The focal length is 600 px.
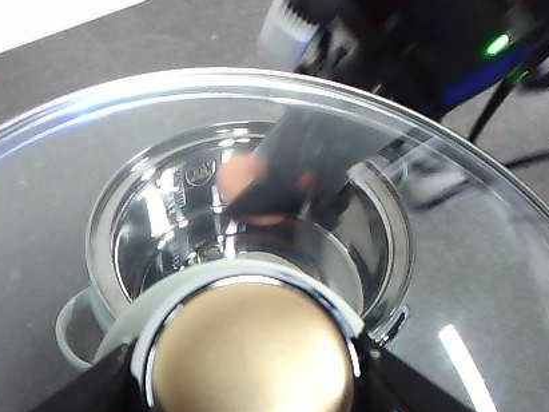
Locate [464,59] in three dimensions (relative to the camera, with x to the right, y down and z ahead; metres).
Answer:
(0.089, -0.069, 0.296)

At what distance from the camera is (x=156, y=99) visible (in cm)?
18.5

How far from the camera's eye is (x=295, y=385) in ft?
0.344

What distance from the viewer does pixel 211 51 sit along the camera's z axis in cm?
81.8

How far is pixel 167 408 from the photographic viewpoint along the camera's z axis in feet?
0.336

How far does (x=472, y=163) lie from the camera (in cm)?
19.3

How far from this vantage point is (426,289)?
559mm

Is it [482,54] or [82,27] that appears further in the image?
[82,27]

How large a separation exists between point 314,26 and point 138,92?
0.131 meters

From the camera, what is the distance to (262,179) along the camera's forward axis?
212 millimetres

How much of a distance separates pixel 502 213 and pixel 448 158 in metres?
0.024

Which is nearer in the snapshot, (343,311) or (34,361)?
(343,311)

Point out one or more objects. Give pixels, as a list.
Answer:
- pot [251,234]
- glass lid [12,260]

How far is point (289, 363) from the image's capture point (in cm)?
10.6

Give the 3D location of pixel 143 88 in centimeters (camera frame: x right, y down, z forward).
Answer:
(-3.9, -3.5, 18.2)

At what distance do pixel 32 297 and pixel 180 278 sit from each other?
481mm

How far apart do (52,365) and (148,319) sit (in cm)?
45.2

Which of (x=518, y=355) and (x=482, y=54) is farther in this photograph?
(x=518, y=355)
